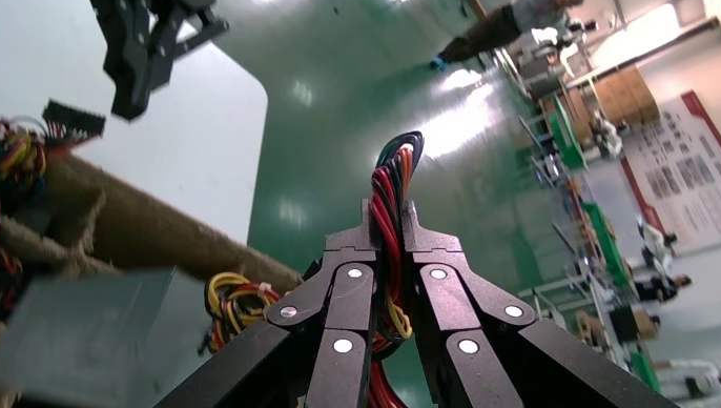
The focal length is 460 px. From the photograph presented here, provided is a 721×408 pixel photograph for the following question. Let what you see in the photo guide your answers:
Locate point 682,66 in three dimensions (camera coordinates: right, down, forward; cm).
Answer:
(482.2, -205.2, 686.7)

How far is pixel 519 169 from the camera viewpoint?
20.109 feet

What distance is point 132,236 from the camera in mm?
520

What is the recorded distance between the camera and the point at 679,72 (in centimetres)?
687.6

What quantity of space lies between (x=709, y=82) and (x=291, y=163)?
7.051 m

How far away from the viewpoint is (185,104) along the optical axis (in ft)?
3.035

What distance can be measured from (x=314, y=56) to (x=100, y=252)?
2468mm

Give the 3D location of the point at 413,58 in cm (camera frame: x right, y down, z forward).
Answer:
(48.3, -132.7, 420.5)

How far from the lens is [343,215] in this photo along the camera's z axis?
2.510 metres

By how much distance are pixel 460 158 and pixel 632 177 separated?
394.6cm

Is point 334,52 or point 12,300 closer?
point 12,300

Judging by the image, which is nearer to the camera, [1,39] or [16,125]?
[16,125]

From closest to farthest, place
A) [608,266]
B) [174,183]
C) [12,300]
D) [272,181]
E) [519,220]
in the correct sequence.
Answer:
[12,300], [174,183], [272,181], [519,220], [608,266]

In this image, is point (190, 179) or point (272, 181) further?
point (272, 181)

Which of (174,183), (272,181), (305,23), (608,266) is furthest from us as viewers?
(608,266)

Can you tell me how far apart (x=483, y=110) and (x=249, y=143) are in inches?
198.57

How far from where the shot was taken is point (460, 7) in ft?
21.455

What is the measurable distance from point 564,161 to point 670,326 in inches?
106.46

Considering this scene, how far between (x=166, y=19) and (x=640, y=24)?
27.180 feet

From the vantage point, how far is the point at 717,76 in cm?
655.6

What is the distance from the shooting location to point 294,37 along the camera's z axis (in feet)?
8.852

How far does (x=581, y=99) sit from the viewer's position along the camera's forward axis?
7.191 m

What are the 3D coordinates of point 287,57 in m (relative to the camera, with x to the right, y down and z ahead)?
(-0.408, -0.816, 2.562)
